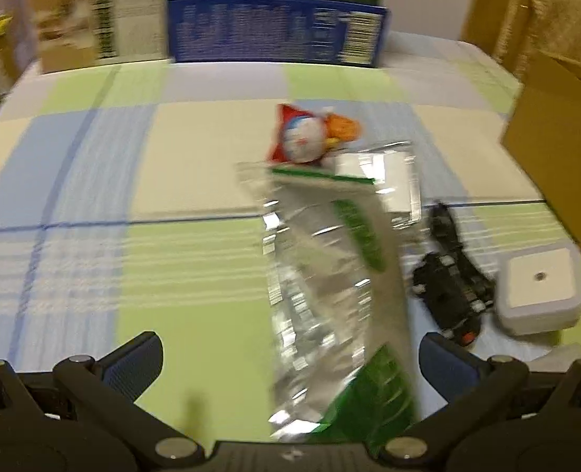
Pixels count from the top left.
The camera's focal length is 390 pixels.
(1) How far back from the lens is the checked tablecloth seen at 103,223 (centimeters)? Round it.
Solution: 27 cm
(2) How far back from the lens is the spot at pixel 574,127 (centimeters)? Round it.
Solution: 30 cm
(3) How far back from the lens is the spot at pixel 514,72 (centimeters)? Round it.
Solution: 68 cm
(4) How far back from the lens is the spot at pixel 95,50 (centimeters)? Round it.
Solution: 43 cm
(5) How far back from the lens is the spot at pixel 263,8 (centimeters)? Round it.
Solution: 43 cm
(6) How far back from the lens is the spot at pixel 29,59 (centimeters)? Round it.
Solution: 83 cm
